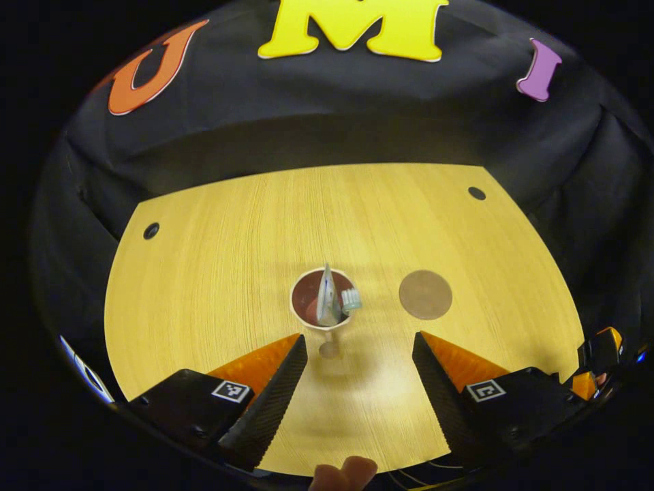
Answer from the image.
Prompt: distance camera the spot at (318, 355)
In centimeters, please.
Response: 25.2

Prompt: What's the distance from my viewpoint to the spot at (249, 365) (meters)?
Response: 0.100

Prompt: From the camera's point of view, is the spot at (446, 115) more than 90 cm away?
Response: no

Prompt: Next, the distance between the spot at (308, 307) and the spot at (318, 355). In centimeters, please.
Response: 8.2

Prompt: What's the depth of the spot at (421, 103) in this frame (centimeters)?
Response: 34.0

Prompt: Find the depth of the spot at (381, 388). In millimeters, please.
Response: 217

